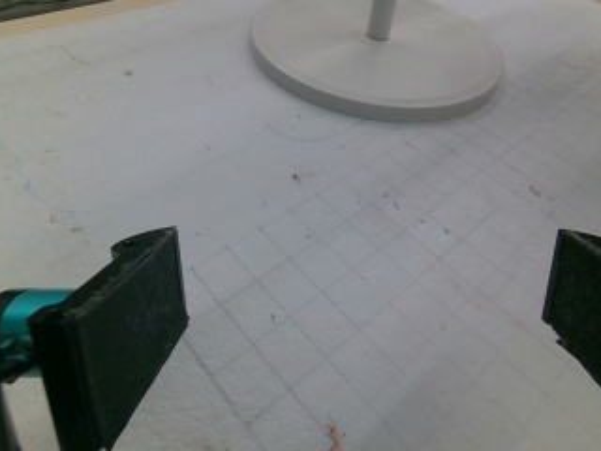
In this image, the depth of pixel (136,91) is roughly 11.0 in.
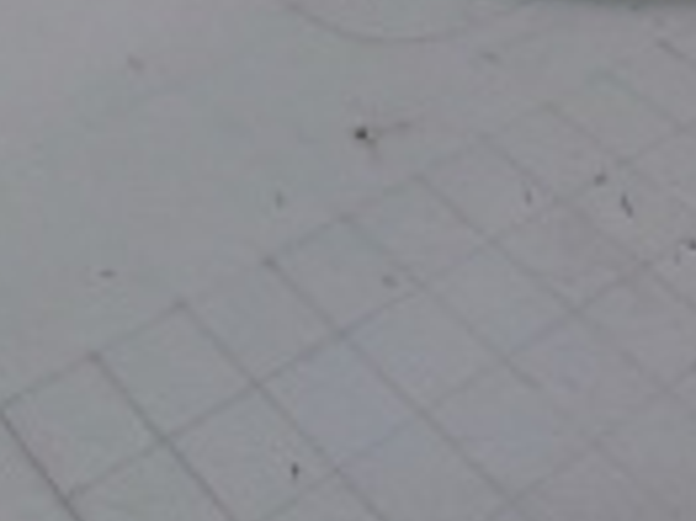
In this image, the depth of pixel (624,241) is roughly 9.3 in.
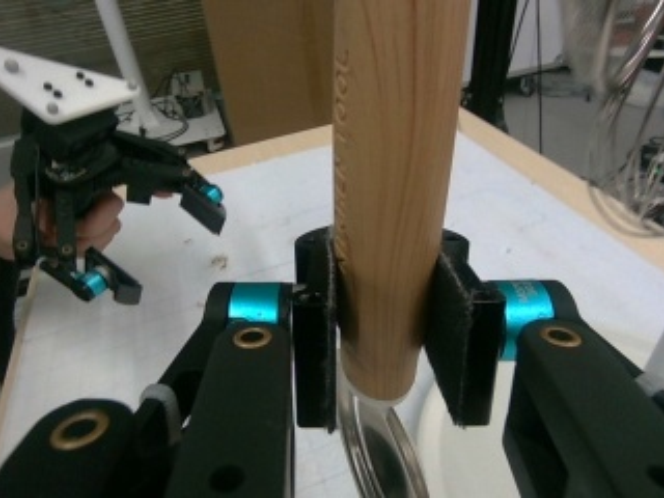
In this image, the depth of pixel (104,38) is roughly 87.0 in.
